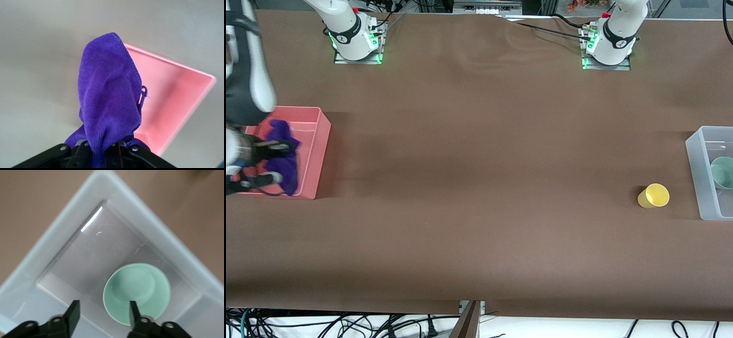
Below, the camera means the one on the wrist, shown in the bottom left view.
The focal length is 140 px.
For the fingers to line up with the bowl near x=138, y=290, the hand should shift six centimetres to the right.
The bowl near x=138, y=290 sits twenty-eight centimetres from the camera.
